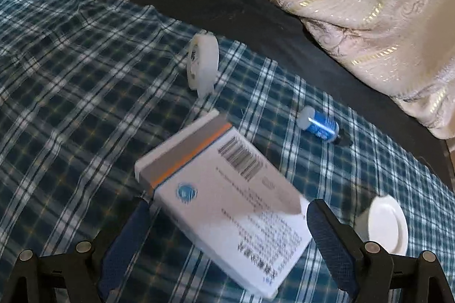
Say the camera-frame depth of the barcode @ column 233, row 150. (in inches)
5.2
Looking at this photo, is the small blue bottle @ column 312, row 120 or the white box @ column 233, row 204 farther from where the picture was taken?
small blue bottle
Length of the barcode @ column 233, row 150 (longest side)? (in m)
0.025
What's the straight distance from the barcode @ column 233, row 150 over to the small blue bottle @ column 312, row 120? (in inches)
3.2
